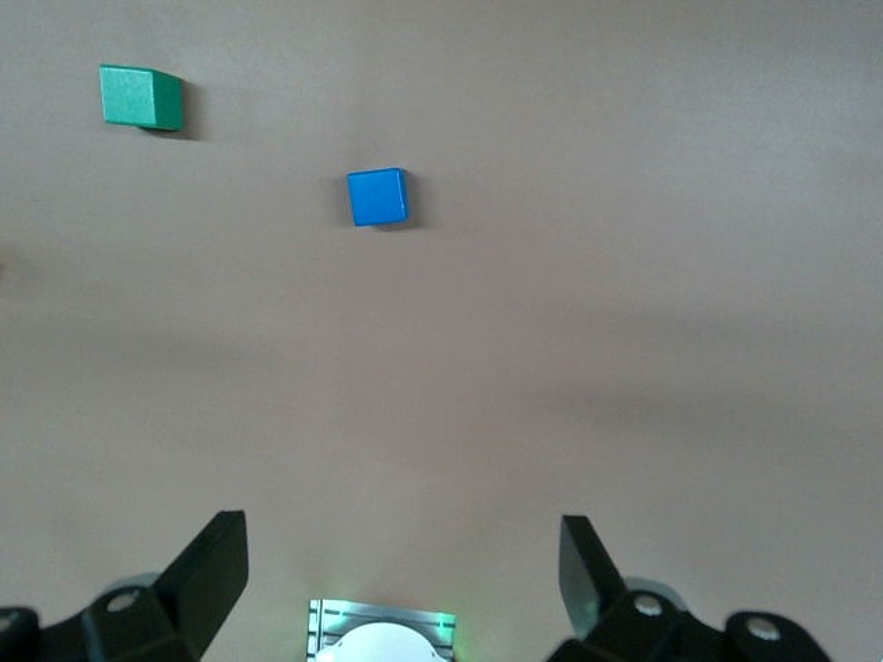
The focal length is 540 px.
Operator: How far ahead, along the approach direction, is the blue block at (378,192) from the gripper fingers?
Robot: The blue block at (378,192) is 36.2 cm ahead.
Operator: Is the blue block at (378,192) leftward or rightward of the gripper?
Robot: Left, no doubt.
